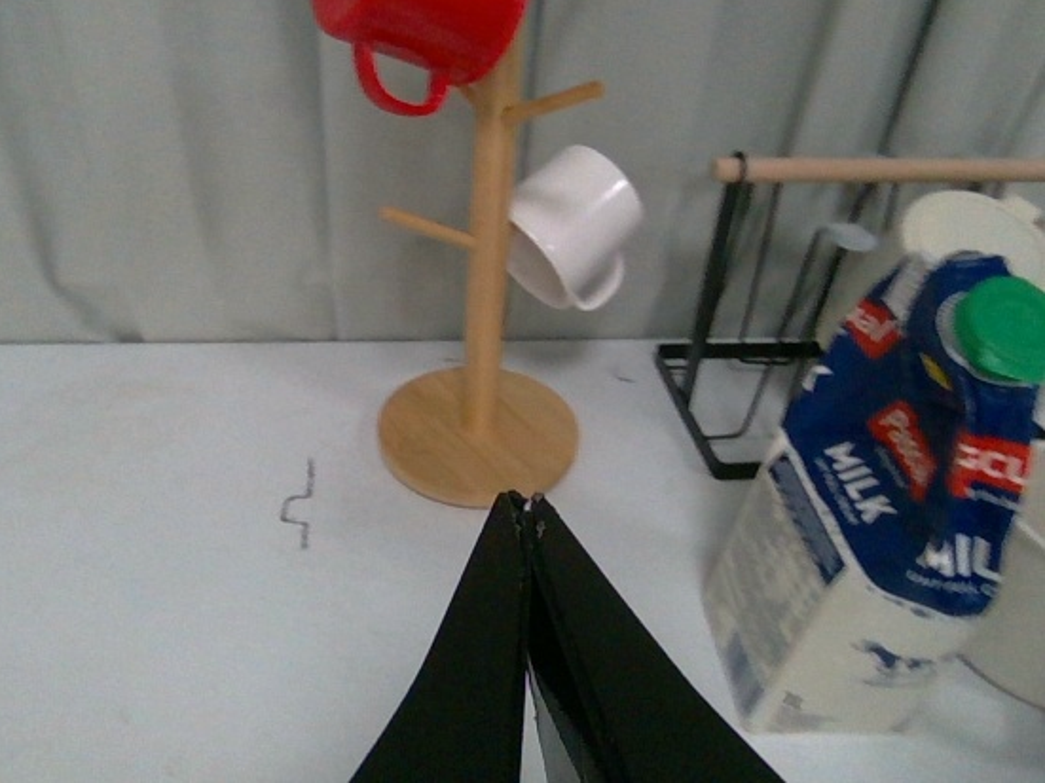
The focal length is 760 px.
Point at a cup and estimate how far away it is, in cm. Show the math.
Location: (575, 213)
Edges: (547, 305), (595, 151)
Apparent size = √((595 − 547)² + (305 − 151)²) = 161 px
Real size ≈ 9.0 cm
Distance = focal length × real size ÷ apparent size = 760 × 9.0 ÷ 161 = 42.5 cm
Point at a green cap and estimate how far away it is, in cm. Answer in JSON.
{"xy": [1000, 313], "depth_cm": 22.0}
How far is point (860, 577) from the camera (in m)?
0.25
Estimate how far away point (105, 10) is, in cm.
39.4
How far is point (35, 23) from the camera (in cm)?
41.1
